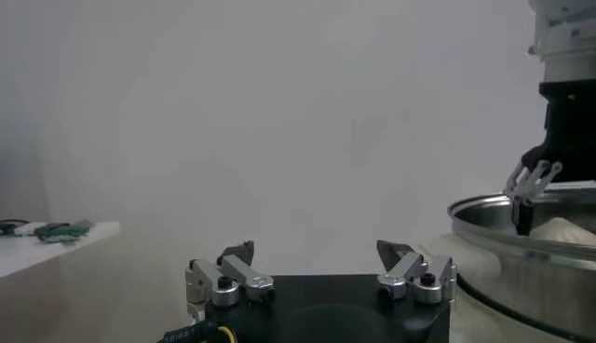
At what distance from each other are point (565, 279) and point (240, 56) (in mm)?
610

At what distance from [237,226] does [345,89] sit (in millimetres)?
368

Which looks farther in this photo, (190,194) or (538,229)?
(190,194)

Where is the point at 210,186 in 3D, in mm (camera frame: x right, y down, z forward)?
(-192, 27, 654)

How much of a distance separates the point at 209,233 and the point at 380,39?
538 mm

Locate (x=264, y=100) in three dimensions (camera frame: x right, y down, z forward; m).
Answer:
(-0.077, -0.154, 0.635)

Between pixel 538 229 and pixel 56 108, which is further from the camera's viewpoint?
pixel 56 108

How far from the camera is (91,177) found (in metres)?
0.668

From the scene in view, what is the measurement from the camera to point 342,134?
24.82 inches

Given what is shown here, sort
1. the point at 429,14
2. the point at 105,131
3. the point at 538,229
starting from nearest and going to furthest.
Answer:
the point at 538,229, the point at 429,14, the point at 105,131

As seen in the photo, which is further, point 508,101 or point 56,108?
point 56,108

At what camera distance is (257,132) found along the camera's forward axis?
640mm

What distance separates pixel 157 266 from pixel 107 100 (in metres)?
0.376

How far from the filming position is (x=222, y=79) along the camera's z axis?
0.637m

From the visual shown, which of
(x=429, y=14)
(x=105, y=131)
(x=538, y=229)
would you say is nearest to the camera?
(x=538, y=229)

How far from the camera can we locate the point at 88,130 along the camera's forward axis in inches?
26.01

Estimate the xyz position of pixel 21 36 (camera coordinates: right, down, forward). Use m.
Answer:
(-0.599, -0.294, 0.652)

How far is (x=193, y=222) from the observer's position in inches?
26.03

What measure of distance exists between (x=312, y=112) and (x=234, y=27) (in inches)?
9.37

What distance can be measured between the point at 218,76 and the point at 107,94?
0.808 feet

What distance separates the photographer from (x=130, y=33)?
640 mm

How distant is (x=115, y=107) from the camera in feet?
2.145

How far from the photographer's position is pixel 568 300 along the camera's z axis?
22.2 centimetres
